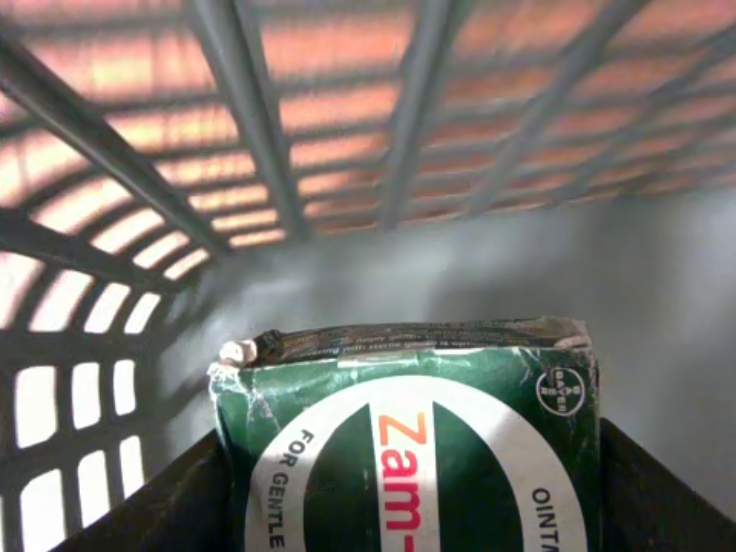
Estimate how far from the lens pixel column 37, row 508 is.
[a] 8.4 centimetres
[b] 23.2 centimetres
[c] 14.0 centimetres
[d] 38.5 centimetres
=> [c] 14.0 centimetres
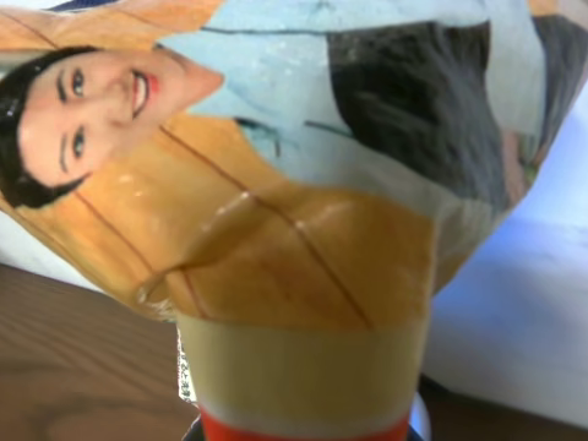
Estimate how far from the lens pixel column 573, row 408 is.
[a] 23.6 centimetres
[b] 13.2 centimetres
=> [a] 23.6 centimetres
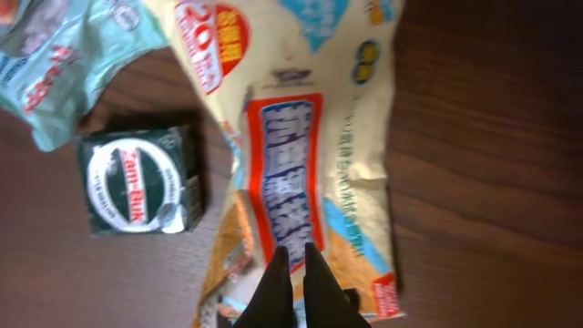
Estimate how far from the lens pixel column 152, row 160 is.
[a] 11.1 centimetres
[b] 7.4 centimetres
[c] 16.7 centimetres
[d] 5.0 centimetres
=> [c] 16.7 centimetres
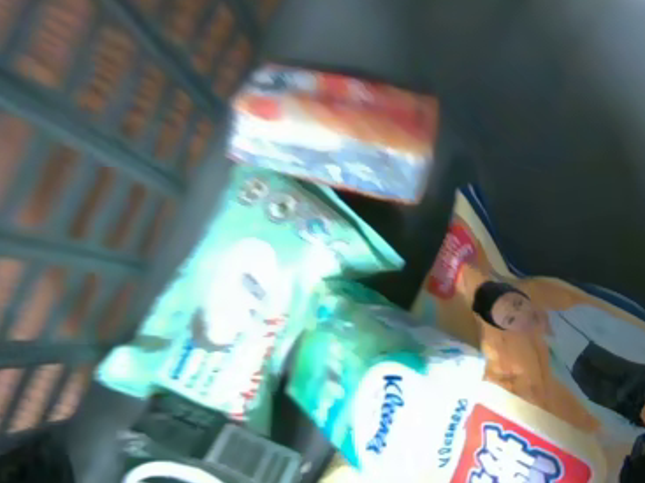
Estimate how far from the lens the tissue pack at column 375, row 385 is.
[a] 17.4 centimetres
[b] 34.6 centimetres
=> [a] 17.4 centimetres
